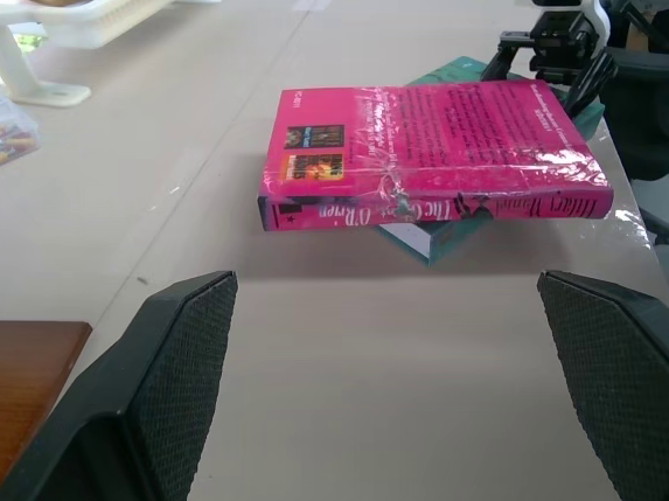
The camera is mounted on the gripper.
Query: Tell me how far into the scene the spot at (564, 27) sits, measured from the camera. (Unit: millimeters)
Result: 365
Query: The spot at (618, 311) and the spot at (408, 312): which one is nearer to the camera?
Result: spot at (618, 311)
Query: Looking from the camera, how much further away is the spot at (306, 54) than the spot at (138, 467), in millimeters?
Result: 515
